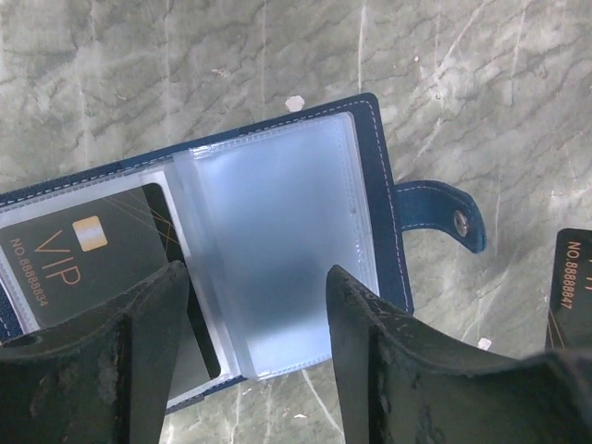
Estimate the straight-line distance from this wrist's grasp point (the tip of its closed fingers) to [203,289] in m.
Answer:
0.02

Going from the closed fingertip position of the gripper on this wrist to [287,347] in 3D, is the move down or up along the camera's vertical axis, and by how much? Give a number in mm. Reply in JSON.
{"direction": "down", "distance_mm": 32}

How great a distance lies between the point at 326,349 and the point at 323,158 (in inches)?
3.07

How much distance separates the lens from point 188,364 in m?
0.15

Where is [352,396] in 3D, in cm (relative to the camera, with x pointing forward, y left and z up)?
(9.9, -1.4, -4.3)

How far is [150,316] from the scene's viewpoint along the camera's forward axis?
10.2 cm

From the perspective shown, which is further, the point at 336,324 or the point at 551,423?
the point at 336,324

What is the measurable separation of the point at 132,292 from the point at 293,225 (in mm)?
64

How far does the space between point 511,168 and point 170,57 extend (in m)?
0.16

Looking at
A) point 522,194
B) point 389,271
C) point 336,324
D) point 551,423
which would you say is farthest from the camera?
point 522,194

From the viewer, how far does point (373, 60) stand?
16.1 centimetres

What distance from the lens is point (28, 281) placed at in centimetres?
12.4

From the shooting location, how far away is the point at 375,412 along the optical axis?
0.08 metres

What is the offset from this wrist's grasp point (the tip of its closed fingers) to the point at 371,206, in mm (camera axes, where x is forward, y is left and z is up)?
(16, -46, 25)

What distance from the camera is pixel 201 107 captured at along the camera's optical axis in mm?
144

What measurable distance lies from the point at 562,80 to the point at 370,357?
0.18 metres

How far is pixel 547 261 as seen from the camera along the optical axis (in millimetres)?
215

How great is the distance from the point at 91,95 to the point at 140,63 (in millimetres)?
20

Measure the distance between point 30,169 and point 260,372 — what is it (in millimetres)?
114

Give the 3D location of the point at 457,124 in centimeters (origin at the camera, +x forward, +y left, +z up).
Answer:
(18.0, -7.1, 4.3)

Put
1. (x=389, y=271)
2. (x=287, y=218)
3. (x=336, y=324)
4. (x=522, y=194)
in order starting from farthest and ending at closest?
(x=522, y=194), (x=389, y=271), (x=287, y=218), (x=336, y=324)

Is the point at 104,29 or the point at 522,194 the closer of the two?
the point at 104,29

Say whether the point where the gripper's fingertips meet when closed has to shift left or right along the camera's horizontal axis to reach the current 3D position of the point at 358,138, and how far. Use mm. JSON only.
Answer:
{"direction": "right", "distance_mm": 39}

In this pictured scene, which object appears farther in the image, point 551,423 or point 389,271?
point 389,271

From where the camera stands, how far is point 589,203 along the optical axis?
215mm

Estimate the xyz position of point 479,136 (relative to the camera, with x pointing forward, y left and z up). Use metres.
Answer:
(0.185, -0.082, 0.039)

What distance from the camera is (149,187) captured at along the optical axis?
13.5cm
